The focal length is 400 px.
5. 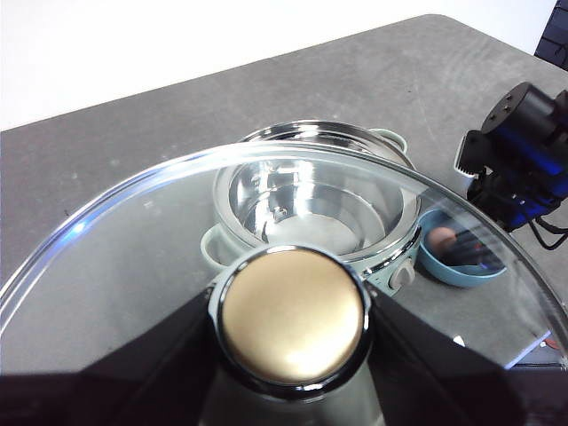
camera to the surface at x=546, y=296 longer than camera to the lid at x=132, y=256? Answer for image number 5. No.
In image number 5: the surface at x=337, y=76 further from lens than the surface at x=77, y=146 Yes.
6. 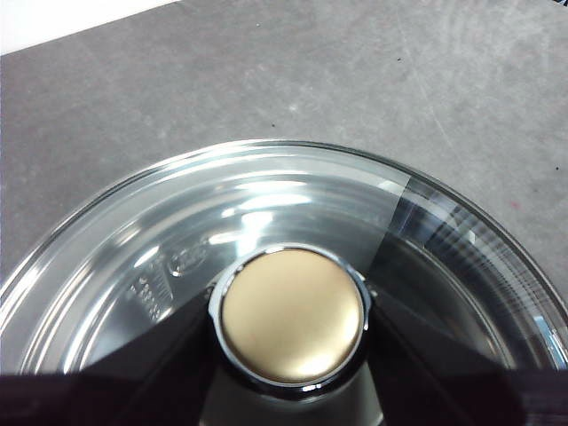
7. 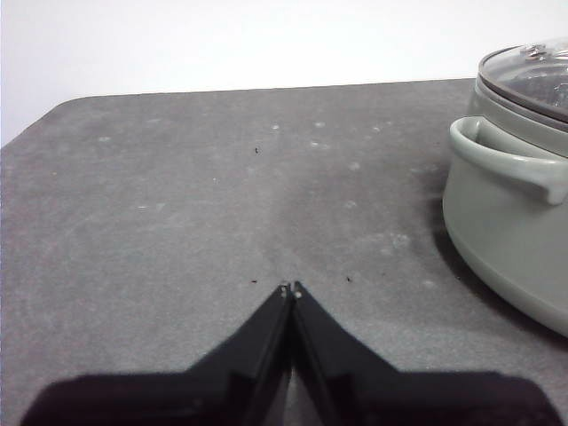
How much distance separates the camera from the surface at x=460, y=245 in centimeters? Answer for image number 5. 48.1 centimeters.
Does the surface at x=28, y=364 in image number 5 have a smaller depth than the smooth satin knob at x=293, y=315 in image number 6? No.
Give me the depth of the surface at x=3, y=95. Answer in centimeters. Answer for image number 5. 71.7 centimeters.
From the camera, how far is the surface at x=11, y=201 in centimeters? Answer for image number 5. 63.6 centimeters.
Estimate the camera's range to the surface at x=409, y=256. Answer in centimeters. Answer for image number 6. 18.0 centimeters.
